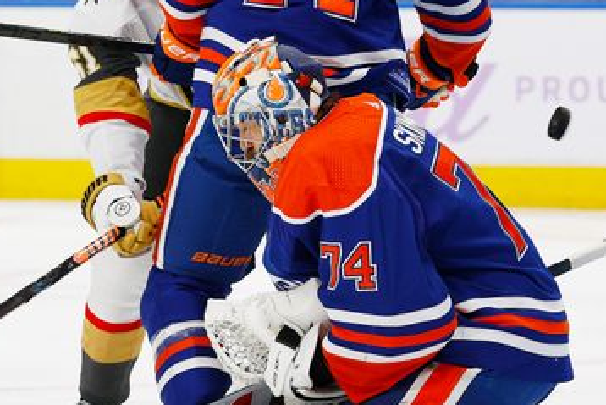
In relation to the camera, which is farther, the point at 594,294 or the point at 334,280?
the point at 594,294

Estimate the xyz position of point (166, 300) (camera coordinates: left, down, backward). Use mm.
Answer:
(213, 153, -6890)

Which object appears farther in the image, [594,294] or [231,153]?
[594,294]

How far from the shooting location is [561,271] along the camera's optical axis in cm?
701

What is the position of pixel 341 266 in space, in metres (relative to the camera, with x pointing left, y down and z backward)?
(-0.05, 0.09, -5.85)

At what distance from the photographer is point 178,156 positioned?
22.7 feet

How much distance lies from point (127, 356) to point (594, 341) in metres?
2.84

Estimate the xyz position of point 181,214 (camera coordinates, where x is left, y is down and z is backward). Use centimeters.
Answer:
(19, 2, -683)

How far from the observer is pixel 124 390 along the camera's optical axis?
7875 millimetres

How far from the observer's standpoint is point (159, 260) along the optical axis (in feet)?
22.8

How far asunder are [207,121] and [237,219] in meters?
0.16

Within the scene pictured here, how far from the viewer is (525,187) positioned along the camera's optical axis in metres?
16.2

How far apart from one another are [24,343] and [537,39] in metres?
5.85

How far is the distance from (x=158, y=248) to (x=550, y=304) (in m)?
0.95

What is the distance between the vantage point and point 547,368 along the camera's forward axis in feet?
20.4

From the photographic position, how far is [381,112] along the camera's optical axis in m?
6.05

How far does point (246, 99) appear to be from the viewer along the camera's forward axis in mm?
6018

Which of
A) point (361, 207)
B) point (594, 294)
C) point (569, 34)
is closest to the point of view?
point (361, 207)

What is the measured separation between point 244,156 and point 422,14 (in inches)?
41.4

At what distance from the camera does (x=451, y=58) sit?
284 inches

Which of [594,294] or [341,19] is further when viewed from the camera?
[594,294]

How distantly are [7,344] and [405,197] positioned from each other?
14.9ft

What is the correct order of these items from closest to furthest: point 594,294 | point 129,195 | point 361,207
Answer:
point 361,207
point 129,195
point 594,294
